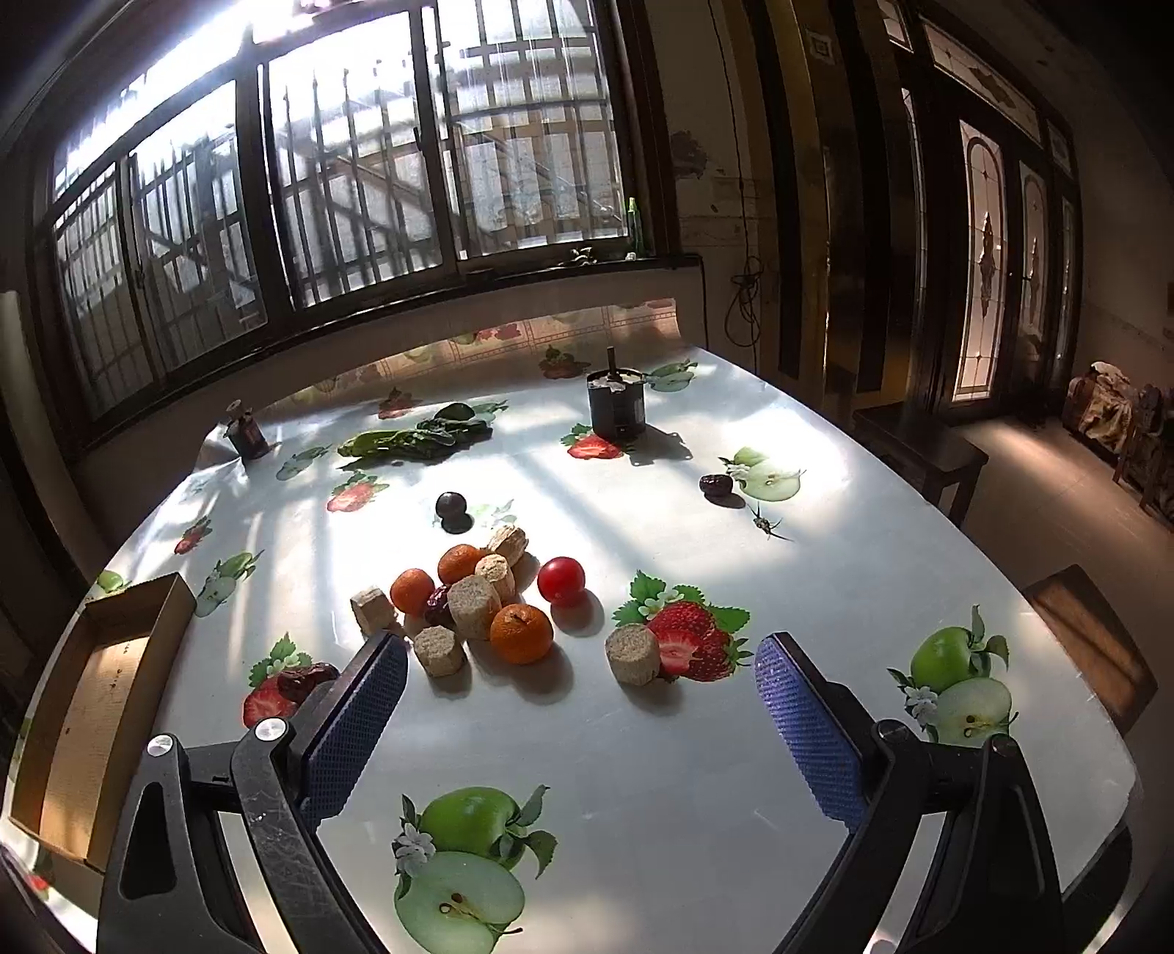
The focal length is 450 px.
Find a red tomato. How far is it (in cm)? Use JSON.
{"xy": [562, 580], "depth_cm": 26.5}
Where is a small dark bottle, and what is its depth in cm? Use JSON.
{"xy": [246, 434], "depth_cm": 59.3}
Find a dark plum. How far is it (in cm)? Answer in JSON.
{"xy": [450, 505], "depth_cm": 36.2}
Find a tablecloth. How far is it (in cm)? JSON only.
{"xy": [734, 771], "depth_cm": 17.1}
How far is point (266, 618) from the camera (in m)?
0.288
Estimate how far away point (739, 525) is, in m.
0.315
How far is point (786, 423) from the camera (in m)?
0.378
